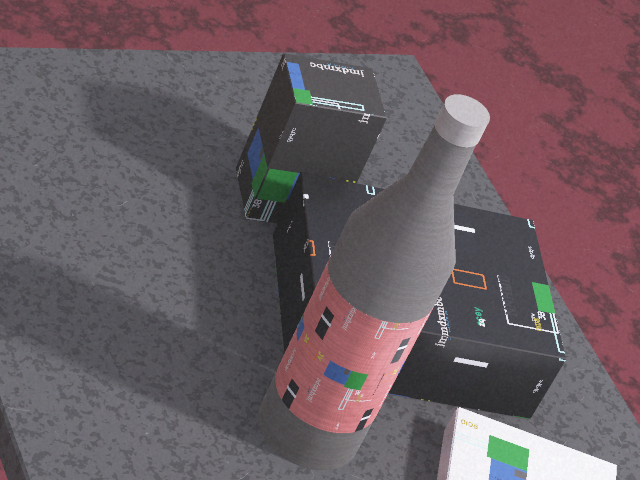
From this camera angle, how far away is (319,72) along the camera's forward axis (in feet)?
5.036

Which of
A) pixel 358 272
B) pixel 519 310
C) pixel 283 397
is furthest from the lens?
pixel 519 310

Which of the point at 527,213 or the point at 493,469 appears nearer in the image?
the point at 493,469

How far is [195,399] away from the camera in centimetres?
141.1

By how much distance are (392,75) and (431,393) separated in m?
0.396

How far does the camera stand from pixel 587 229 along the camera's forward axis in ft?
11.013

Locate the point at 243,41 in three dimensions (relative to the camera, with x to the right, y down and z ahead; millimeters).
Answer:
(-130, -337, 3417)

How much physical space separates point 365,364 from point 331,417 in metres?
0.055

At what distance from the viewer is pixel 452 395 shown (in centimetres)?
148.8

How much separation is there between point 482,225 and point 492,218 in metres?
0.015

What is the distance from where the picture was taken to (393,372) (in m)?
1.353

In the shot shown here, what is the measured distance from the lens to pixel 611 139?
11.739ft

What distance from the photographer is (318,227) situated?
1.485m

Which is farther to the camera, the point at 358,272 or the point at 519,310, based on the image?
the point at 519,310

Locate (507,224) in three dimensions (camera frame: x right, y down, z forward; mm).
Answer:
(146, -12, 1565)

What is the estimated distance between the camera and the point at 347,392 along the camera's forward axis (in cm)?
134.9

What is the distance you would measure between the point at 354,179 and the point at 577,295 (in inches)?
67.17
